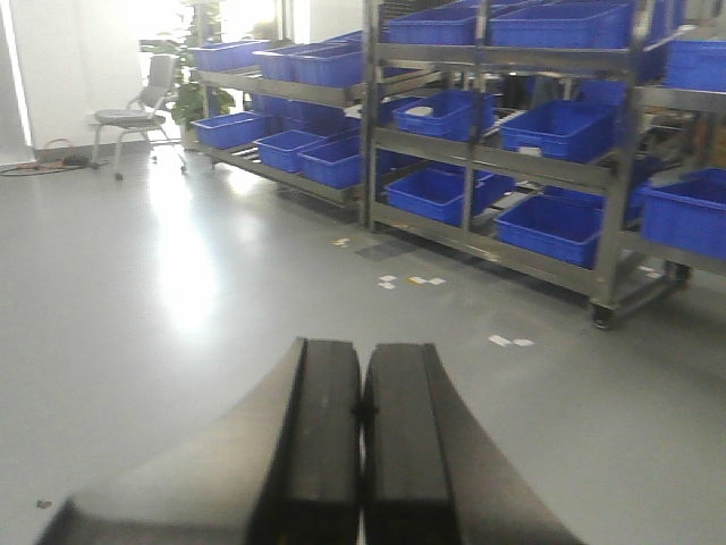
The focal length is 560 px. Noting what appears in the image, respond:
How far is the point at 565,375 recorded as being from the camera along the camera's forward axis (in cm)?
182.1

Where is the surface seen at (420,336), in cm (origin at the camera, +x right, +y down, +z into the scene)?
(25.2, 32.2, 203.0)

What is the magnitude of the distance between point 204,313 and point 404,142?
1249 mm

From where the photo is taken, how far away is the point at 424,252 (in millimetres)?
2776

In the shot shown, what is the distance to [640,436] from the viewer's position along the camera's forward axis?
1.553 meters

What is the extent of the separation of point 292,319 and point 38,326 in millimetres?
898

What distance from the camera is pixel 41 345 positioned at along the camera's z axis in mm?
1892

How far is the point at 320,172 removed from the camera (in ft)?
10.085

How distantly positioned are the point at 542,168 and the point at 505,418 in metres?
1.000

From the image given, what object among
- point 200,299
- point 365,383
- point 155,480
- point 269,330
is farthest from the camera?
point 200,299

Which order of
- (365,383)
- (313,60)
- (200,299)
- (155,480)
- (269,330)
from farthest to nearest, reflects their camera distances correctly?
(313,60) > (200,299) > (269,330) > (365,383) > (155,480)

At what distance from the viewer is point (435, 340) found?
6.571 ft

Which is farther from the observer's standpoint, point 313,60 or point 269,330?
point 313,60

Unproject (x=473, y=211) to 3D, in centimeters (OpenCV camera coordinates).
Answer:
(56.5, -16.4, 257.9)

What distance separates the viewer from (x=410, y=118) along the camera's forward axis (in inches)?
103.75

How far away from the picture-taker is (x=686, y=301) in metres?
2.338

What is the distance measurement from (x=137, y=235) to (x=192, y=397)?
59.23 inches

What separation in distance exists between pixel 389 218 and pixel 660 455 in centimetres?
167.2

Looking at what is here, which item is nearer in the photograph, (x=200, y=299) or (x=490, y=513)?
(x=490, y=513)

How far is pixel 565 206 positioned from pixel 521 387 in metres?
1.048

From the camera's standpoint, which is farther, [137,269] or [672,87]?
[137,269]

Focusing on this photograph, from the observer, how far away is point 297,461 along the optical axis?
81 millimetres

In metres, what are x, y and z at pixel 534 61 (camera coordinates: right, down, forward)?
(0.636, -0.641, 1.954)
